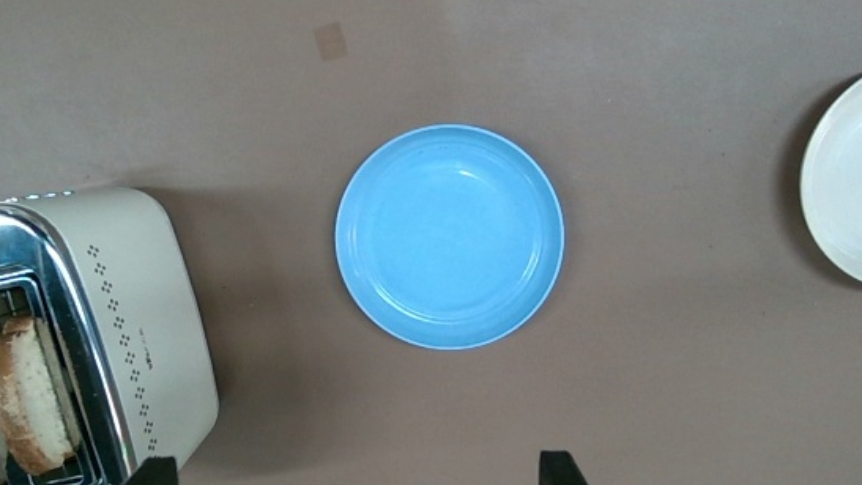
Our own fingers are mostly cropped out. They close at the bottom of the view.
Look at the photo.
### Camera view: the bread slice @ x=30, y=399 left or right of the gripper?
Left

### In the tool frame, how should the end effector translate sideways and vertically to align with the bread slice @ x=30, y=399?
Left by 0.216 m; down by 0.055 m

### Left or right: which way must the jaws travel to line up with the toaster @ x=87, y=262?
Left

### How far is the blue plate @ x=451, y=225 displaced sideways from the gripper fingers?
Right by 0.054 m

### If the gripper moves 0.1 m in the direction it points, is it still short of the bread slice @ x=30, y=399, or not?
Yes

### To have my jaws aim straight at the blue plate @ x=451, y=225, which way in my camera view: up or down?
Up

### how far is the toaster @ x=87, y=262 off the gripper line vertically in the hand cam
Up by 0.023 m

